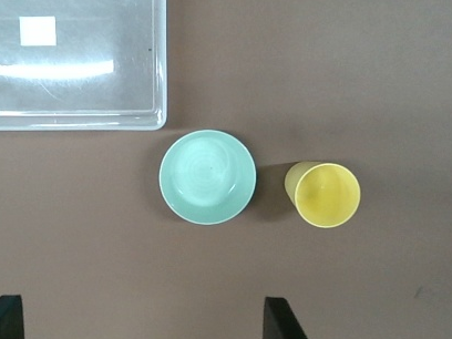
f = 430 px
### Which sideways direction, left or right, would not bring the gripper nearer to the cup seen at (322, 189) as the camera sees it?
Left

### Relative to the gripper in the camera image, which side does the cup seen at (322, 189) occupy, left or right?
Right

